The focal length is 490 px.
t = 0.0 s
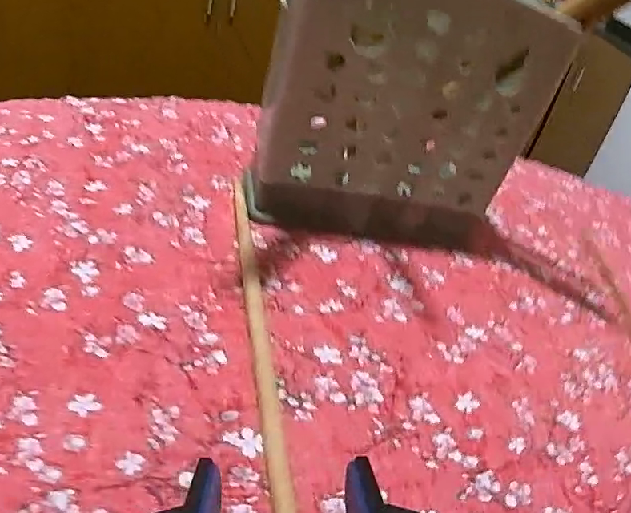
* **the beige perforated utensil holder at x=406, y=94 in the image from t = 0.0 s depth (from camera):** 20.9 cm
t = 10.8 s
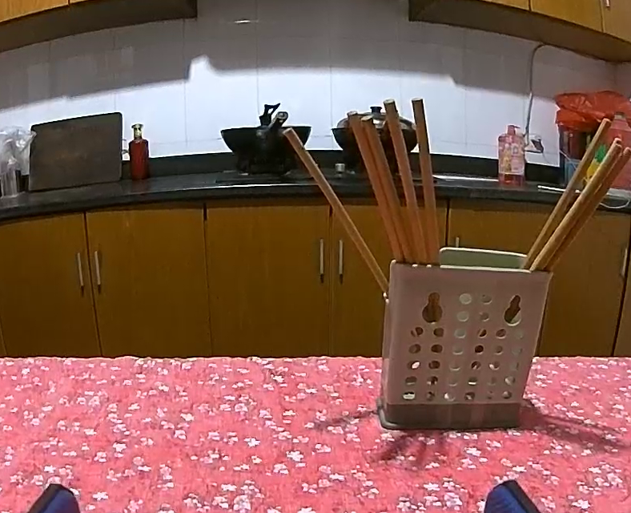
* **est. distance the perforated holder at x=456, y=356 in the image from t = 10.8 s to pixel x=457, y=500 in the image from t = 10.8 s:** 12.0 cm
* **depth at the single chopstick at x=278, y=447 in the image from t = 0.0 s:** 14.9 cm
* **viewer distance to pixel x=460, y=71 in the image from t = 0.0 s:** 20.3 cm
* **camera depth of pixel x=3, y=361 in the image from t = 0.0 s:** 14.9 cm
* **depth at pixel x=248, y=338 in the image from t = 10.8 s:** 155.9 cm
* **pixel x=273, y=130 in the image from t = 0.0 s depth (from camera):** 21.7 cm
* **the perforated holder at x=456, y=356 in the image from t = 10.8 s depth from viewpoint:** 38.4 cm
